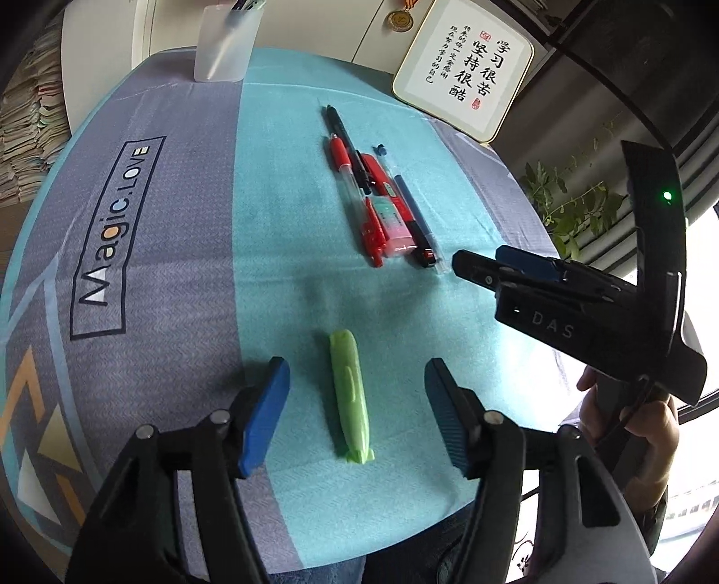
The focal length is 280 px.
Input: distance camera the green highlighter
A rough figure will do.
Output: 5 inches.
